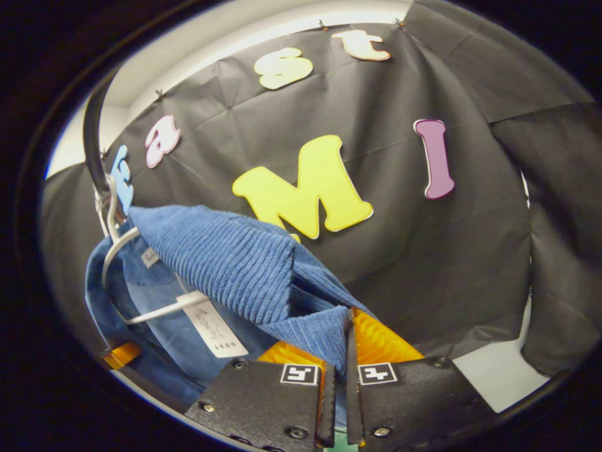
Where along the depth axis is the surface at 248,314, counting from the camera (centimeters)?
It's roughly 10.4 cm from the lens.
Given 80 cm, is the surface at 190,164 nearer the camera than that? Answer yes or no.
yes
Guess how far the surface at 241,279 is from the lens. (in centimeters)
Its depth is about 10.9 cm.
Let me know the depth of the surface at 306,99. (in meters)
It's 0.513 m away.
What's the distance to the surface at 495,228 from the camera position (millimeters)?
486 mm or so.
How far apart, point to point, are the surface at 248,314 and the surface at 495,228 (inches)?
The distance is about 33.0 in.
